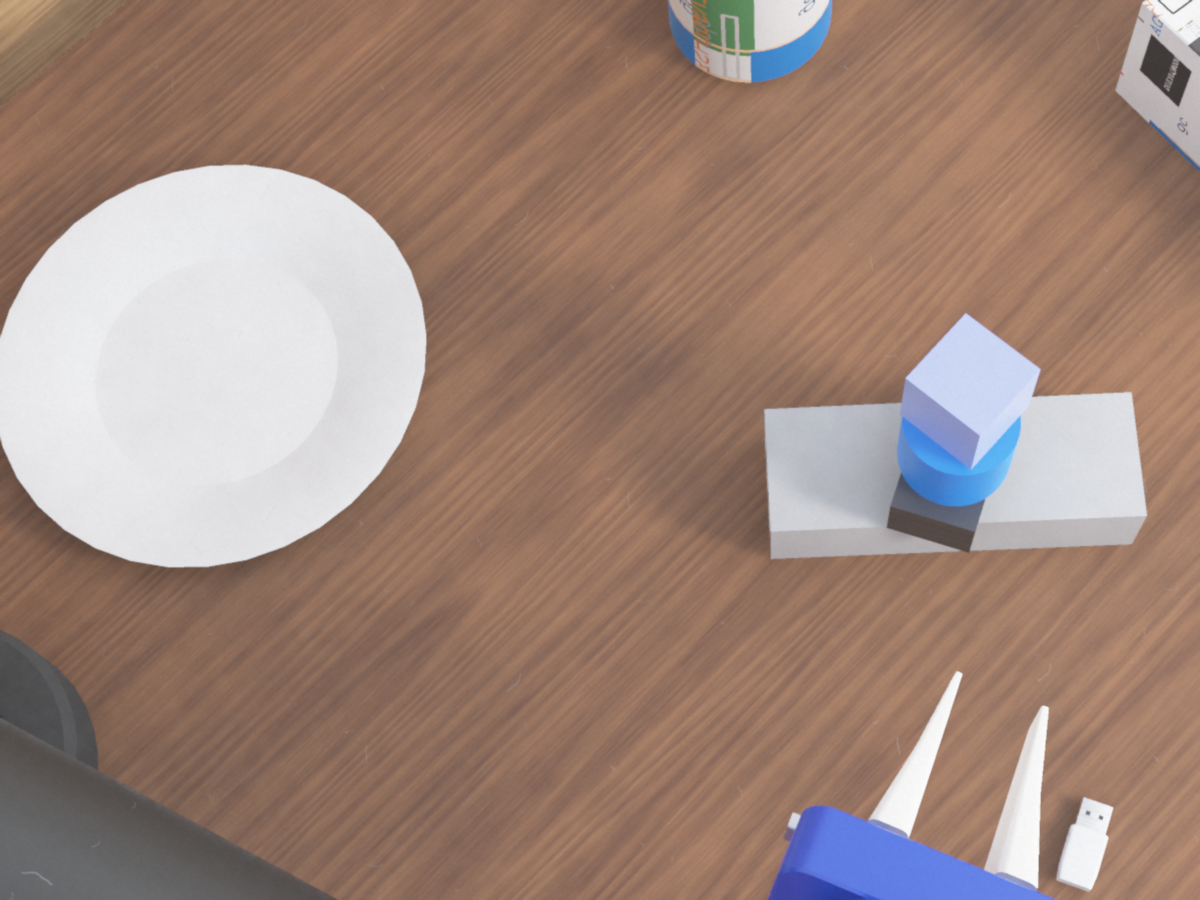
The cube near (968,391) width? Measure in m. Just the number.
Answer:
0.042
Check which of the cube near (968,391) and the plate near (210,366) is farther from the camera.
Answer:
plate
